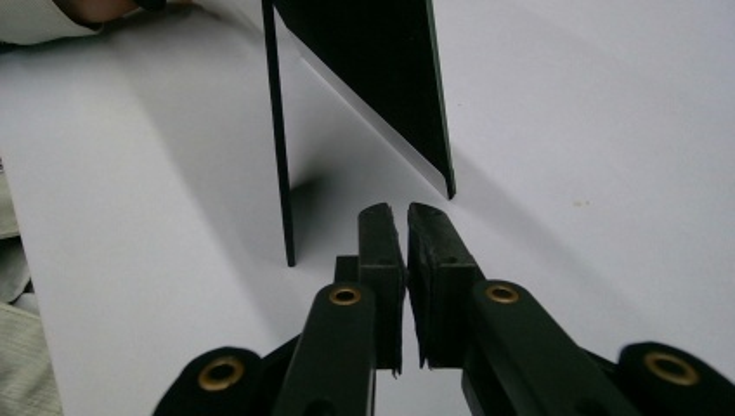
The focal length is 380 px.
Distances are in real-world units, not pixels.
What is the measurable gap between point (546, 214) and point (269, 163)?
0.157 metres

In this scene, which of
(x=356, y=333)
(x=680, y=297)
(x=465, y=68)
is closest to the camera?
(x=356, y=333)

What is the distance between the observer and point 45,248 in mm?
204

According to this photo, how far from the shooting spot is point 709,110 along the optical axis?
0.732 feet

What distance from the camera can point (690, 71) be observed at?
240 millimetres

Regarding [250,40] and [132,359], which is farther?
[250,40]

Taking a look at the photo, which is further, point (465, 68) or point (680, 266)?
point (465, 68)

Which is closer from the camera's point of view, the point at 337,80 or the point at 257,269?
the point at 257,269

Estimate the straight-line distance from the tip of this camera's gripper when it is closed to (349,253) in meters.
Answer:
0.082

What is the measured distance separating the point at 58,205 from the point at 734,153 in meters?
0.383

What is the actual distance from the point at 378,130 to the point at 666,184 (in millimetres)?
160

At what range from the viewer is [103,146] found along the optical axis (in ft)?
0.782

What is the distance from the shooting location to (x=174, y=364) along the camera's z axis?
16.9cm

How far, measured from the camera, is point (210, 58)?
0.277 m

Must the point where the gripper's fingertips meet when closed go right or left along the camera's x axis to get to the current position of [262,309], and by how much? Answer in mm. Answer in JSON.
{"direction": "left", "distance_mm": 59}

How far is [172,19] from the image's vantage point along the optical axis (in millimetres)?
304

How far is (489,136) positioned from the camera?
0.224 meters

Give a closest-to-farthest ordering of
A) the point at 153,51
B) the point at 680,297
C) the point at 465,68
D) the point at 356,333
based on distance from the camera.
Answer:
the point at 356,333, the point at 680,297, the point at 465,68, the point at 153,51

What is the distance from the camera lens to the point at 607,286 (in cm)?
17.4

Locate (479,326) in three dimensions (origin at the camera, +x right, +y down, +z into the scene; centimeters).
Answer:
(2.0, 2.1, 6.7)

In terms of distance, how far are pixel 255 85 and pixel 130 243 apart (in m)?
0.128

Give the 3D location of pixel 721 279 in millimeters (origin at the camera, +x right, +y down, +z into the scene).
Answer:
(163, 33, 172)

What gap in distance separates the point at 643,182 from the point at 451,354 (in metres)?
0.184

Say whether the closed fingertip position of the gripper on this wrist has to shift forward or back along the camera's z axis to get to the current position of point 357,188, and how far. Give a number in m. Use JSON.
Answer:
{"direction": "forward", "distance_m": 0.098}

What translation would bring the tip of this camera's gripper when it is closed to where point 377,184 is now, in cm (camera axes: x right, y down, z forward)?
(-0.3, -1.9, 9.9)

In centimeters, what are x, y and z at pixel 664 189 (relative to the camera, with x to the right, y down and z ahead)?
(15.7, -0.9, 19.8)

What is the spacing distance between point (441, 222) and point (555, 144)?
0.157 meters
